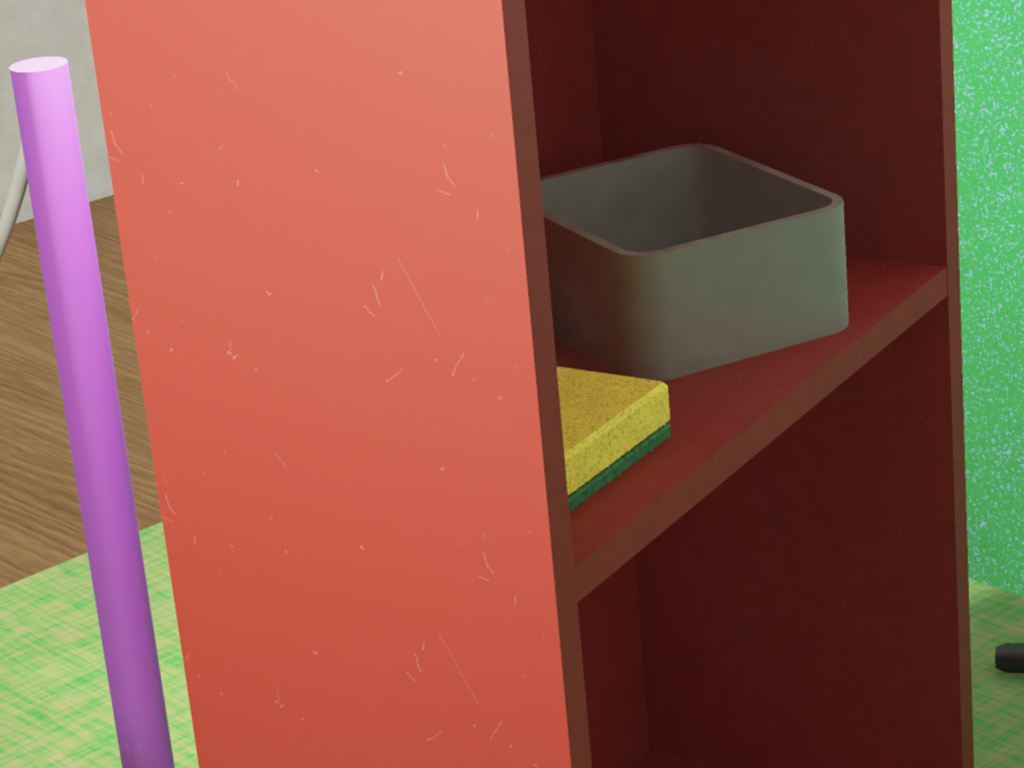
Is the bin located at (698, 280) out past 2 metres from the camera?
no
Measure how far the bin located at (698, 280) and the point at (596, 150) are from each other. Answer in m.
~0.20 metres
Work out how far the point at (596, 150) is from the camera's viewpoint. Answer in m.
~1.34 metres
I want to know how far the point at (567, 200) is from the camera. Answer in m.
~1.27 metres
